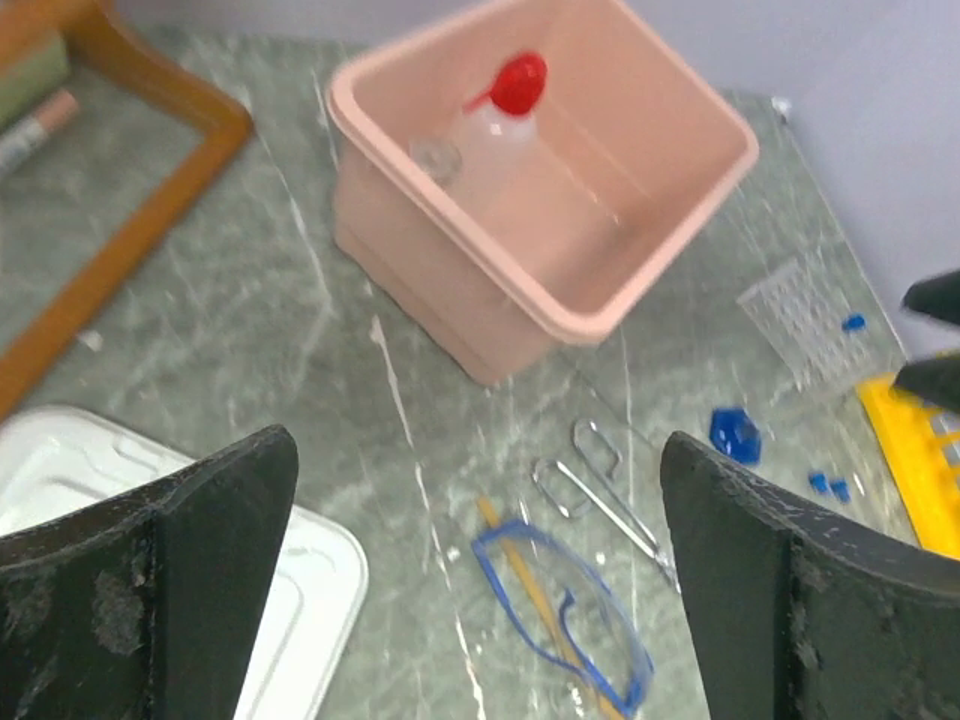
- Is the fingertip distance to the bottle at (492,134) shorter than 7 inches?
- No.
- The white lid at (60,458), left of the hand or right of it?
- Left.
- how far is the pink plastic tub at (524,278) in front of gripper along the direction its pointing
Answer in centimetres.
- 18 centimetres.
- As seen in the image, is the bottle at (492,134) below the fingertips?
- No.
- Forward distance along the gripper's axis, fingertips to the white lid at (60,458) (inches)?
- 4 inches.
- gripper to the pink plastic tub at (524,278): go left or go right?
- Right.
